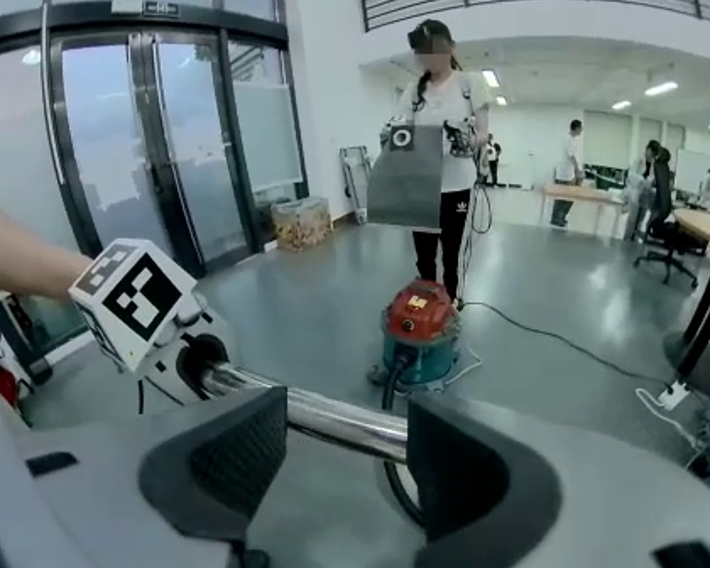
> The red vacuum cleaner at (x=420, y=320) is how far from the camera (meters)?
0.957 m
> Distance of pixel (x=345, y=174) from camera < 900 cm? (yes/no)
yes
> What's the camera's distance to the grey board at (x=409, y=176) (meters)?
0.965 m
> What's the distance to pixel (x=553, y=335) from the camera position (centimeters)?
131.9 cm
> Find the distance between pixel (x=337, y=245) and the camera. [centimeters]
301.2 cm
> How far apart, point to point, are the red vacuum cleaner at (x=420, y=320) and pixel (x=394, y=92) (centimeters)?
498.3 cm
